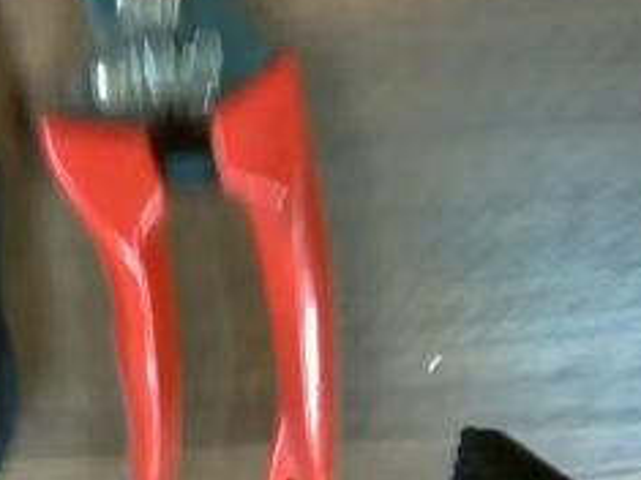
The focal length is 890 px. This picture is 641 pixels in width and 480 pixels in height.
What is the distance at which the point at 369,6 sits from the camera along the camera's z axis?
0.174 m

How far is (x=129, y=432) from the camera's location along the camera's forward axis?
0.618 ft

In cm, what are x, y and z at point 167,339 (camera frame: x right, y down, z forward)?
(-3.1, 2.0, 18.0)

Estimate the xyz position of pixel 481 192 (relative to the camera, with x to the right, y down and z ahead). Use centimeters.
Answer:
(3.2, -1.1, 19.5)

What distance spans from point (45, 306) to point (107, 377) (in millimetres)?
22

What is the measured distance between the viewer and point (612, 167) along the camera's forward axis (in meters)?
0.198

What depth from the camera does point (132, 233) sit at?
0.166 metres

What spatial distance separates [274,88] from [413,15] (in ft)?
0.111

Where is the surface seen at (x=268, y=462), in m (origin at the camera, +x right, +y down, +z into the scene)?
(-0.013, 0.051, 0.214)

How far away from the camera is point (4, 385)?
0.178m

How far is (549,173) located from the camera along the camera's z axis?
196 mm

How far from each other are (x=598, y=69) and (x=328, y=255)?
66 mm

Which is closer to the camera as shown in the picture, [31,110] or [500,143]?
[31,110]

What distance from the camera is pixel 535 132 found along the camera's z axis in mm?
191

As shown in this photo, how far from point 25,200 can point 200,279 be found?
0.135 ft

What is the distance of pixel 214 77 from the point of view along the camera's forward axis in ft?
0.528

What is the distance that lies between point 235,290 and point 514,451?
109 mm

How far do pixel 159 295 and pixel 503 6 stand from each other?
0.088 m

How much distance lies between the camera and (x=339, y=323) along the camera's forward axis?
0.662 ft
